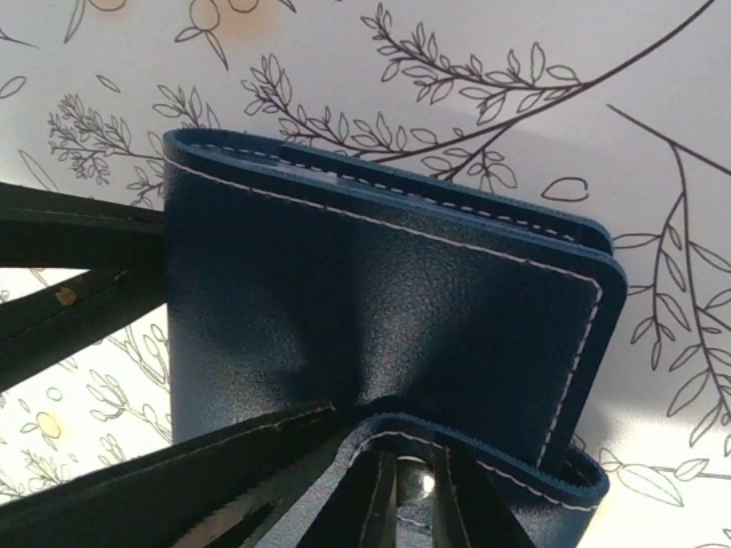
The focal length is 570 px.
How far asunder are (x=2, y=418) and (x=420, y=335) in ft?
0.506

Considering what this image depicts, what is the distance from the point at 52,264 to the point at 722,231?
0.105m

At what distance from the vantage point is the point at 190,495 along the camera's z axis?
0.067m

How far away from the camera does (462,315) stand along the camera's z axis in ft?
0.278

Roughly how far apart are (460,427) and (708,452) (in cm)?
4.2

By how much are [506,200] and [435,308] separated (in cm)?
2.1

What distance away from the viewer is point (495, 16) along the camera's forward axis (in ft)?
0.268

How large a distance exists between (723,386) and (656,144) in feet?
0.130

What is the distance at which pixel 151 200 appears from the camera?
0.123 m

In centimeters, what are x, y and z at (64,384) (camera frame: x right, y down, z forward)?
(-8.1, 3.0, 16.1)

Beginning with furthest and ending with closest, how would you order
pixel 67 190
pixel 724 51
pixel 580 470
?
1. pixel 67 190
2. pixel 580 470
3. pixel 724 51

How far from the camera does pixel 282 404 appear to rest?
10.3 cm

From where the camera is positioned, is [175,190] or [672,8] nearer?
[672,8]

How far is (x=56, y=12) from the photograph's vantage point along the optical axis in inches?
4.57

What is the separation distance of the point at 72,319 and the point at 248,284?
0.126 feet

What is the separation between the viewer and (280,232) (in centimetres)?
9.1

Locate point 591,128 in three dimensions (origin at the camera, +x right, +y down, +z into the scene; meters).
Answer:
(0.033, -0.021, 0.081)

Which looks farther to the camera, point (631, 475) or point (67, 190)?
point (67, 190)

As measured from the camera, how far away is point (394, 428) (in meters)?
0.094

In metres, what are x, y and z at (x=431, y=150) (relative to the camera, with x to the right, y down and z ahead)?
(0.011, -0.020, 0.093)

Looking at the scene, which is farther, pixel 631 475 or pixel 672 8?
pixel 631 475

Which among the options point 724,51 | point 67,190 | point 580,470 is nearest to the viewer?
point 724,51

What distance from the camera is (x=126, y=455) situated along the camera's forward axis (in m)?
0.161
